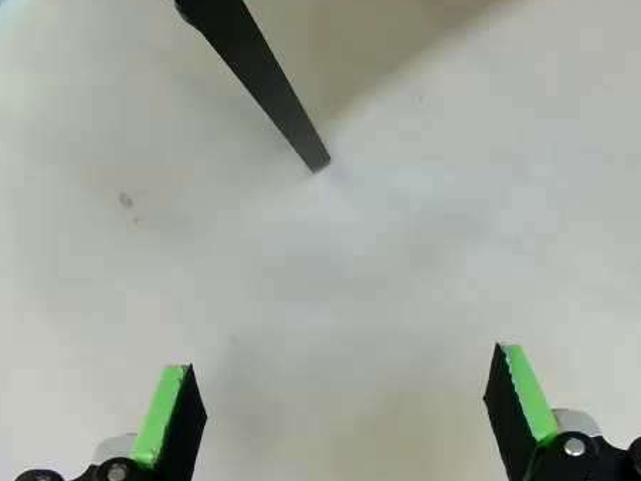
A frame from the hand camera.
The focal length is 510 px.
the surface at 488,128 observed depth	23.3 cm.
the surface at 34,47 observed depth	26.8 cm.
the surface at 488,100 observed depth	23.4 cm.
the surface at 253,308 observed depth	24.1 cm.
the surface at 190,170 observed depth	25.0 cm.
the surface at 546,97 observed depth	23.0 cm.
